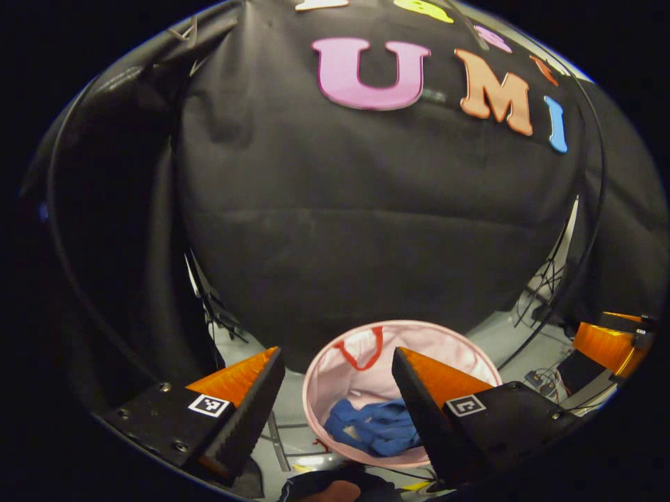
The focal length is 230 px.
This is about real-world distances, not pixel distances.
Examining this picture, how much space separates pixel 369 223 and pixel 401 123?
0.294 m

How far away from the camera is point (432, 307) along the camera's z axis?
0.697 m

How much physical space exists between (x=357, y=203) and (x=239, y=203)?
28.0cm

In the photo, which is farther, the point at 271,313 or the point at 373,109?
the point at 271,313

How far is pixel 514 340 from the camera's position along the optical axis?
0.866 meters

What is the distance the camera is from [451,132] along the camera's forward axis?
42.6cm

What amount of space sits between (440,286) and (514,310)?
908mm

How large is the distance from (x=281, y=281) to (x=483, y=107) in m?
0.789

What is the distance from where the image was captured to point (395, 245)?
0.578 m

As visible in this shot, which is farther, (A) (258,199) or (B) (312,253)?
(B) (312,253)

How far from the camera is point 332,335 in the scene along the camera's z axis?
727 mm

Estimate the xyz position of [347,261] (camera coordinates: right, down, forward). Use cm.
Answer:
(3.4, 3.1, 59.0)

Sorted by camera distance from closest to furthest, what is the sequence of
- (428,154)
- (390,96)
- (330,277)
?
(390,96), (428,154), (330,277)

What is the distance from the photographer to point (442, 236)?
0.573 metres

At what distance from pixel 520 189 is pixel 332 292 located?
27.64 inches

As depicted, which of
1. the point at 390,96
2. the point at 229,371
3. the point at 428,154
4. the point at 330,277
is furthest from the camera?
the point at 330,277

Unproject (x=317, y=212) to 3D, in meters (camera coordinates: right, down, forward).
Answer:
(-0.042, -0.104, 0.519)

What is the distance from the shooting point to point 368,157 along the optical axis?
1.514 ft

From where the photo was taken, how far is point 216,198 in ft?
1.505

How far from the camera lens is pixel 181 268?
444 mm

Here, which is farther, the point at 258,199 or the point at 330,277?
the point at 330,277

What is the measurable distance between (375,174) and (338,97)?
0.744 ft

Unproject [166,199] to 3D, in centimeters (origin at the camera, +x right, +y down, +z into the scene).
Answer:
(-37.2, -13.1, 37.7)
